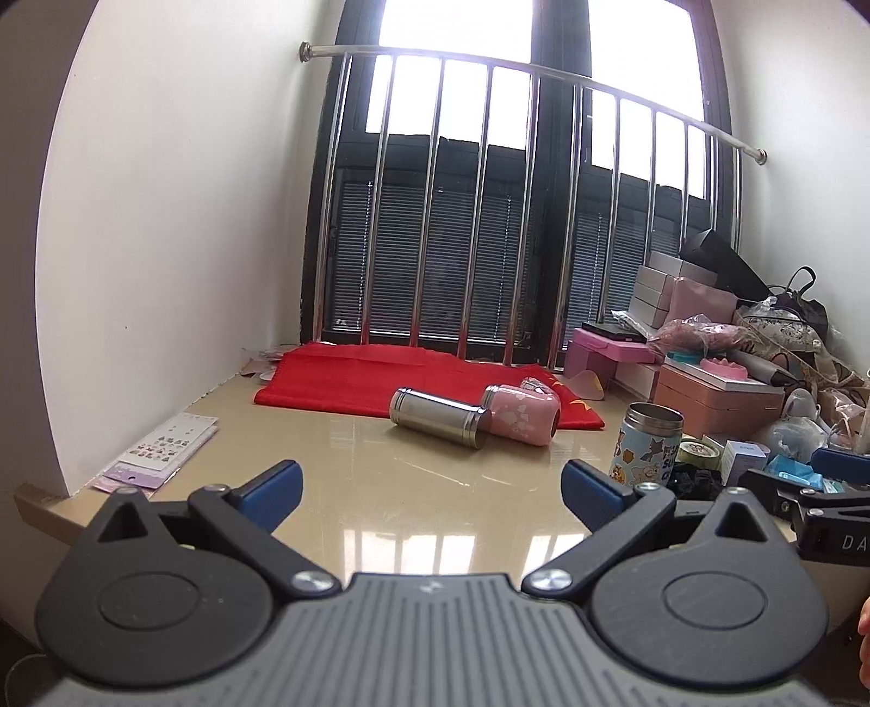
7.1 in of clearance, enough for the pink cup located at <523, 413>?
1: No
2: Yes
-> 2
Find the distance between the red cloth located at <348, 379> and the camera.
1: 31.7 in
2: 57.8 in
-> 1
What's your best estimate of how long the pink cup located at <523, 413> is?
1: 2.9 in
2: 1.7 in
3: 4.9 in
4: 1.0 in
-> 3
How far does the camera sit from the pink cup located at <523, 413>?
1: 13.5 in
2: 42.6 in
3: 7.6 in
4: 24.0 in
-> 4
